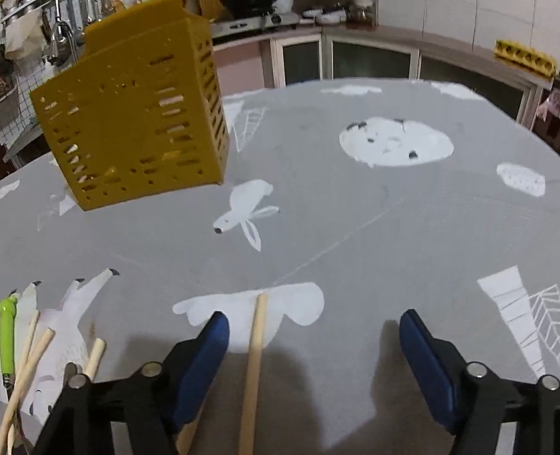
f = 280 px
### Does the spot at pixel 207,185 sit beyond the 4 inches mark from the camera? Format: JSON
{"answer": true}

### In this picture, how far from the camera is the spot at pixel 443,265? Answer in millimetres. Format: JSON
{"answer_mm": 137}

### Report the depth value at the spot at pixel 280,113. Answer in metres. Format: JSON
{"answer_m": 0.29}

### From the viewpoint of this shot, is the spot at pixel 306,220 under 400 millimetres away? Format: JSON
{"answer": true}

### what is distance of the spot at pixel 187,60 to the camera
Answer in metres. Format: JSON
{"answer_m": 0.15}

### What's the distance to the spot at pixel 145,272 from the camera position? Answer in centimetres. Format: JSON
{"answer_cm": 16}

